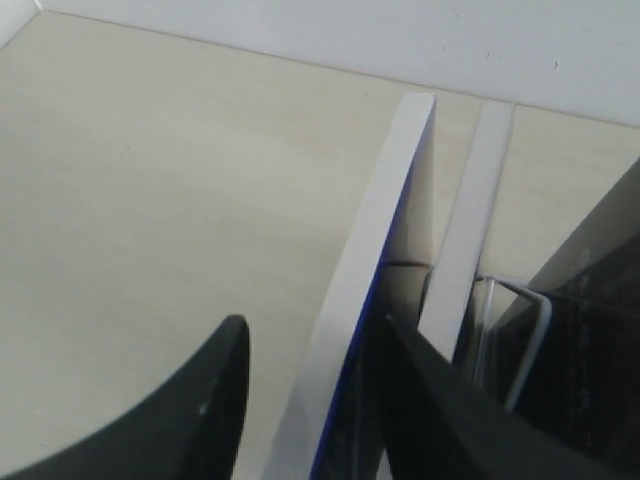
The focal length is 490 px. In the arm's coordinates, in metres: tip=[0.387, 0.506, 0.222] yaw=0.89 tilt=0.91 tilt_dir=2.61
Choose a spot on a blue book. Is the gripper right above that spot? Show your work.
Blue book: pixel (347, 280)
Where the gripper would land: (324, 365)
Offset right in the image ≈ 0.007 m
Offset up in the image ≈ 0.025 m
Image right, in the arm's axes = (cos(yaw), sin(yaw)) = (cos(0.89), sin(0.89)) = (0.629, 0.777)
Image up, in the arm's axes = (-sin(yaw), cos(yaw)) = (-0.777, 0.629)
Move = offset right × image right + offset up × image up = 0.007 × (0.629, 0.777) + 0.025 × (-0.777, 0.629) = (-0.015, 0.021) m
Target = tip + move = (0.387, 0.506) + (-0.015, 0.021) = (0.372, 0.527) m
Distance to move = √((-0.015)² + 0.021²) = 0.026 m
Lined up (within 0.02 m)? 0.026 ≥ 0.02, so no
